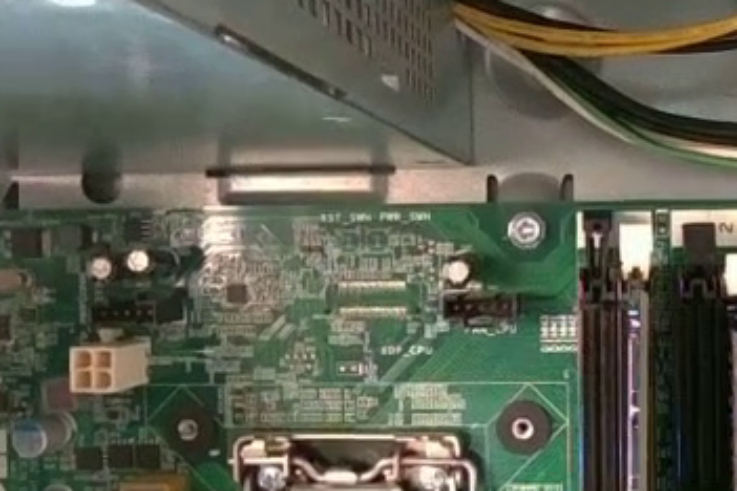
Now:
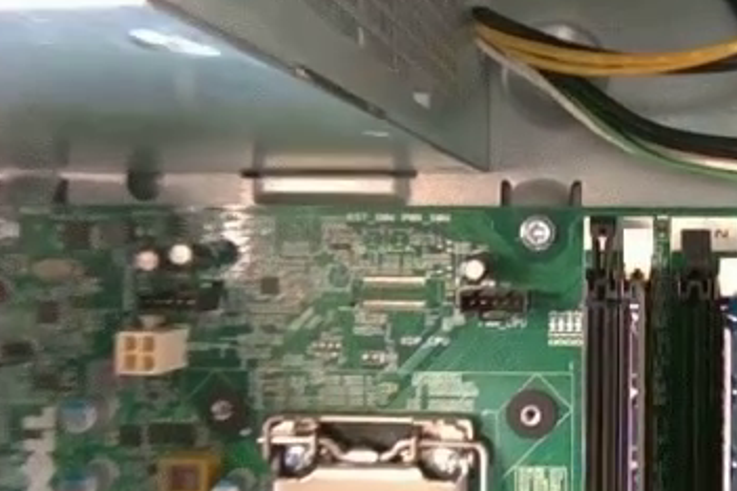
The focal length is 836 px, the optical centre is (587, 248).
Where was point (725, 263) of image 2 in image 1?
[731, 259]
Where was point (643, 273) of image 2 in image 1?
[642, 272]
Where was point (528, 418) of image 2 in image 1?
[519, 432]
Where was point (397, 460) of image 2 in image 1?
[379, 480]
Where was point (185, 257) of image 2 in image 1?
[144, 263]
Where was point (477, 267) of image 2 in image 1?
[461, 269]
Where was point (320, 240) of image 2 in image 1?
[291, 242]
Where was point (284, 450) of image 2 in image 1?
[257, 471]
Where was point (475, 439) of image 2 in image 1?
[463, 456]
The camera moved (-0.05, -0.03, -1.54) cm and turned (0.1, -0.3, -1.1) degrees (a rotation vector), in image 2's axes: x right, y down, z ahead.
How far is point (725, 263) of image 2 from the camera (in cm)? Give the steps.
Match in image 1: (731, 259)
Lens distortion: small
Without the rotation = (731, 259) rotated by (-0.1, 0.3, 1.1) degrees = (735, 263)
Disparity in x = 735 - 725 = 10 px
Pixels from centre = 735 - 587 = 148 px
Depth = (focal length * move right - pixels from centre * move ahead) / disparity = (836 * (-0.05) - 148 * (-1.54)) / 10 = (-41.8 - (-227.92)) / 10 = 186.12 / 10 = 18.6 cm
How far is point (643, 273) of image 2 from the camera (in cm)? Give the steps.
Match in image 1: (642, 272)
Lens distortion: small
Without the rotation = (642, 272) rotated by (-0.1, 0.3, 1.1) degrees = (646, 275)
Disparity in x = 646 - 643 = 3 px, too small to triangulate
Depth ≈ 17.7 cm
